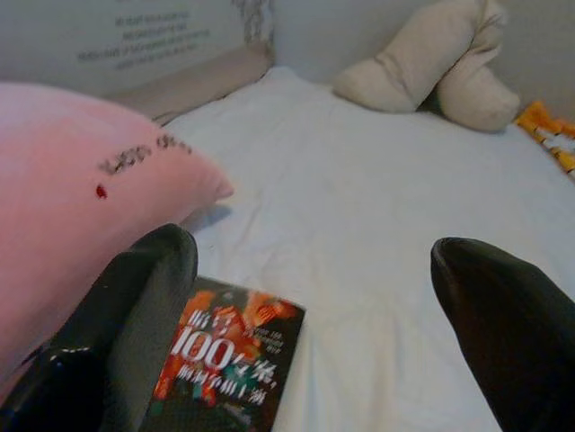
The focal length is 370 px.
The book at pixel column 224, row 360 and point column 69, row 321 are 9 in apart.
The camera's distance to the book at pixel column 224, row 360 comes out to 11 in.
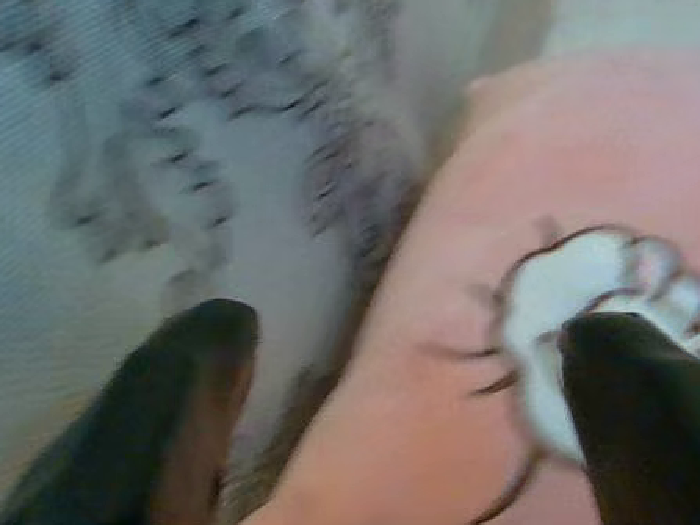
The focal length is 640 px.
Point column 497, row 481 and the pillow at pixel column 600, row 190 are 4 in apart.
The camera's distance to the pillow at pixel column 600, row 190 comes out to 9 in.
